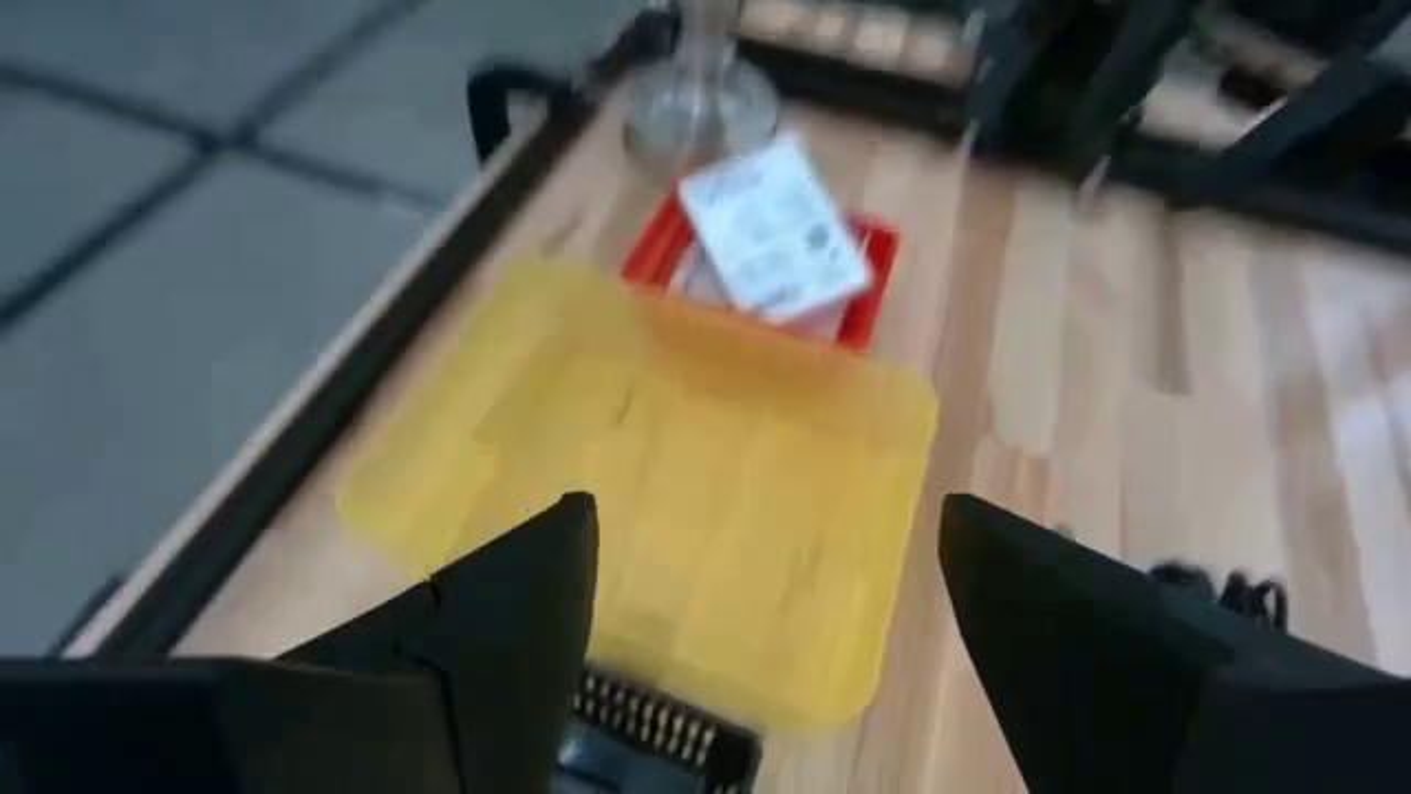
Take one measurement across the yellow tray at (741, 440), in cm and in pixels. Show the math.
Actual span ≈ 27.0 cm
Edges: (402, 408), (898, 570)
Span in the image = √((898 − 402)² + (570 − 408)²) = 522 px
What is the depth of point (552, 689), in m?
0.086
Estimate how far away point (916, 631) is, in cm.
37.1
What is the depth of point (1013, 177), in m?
0.599
